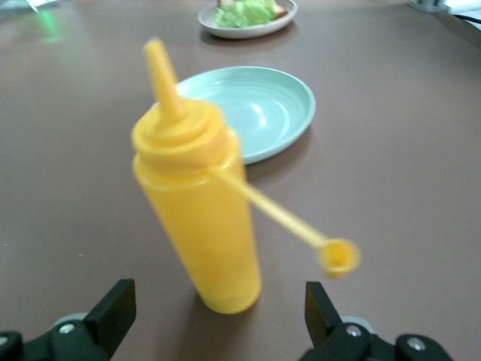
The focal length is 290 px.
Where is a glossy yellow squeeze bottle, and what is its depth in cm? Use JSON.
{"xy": [183, 139], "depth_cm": 10.5}
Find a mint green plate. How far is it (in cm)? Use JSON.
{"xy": [267, 105], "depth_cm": 37.8}
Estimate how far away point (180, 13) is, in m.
0.711
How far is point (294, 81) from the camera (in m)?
0.376
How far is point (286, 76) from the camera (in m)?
0.386
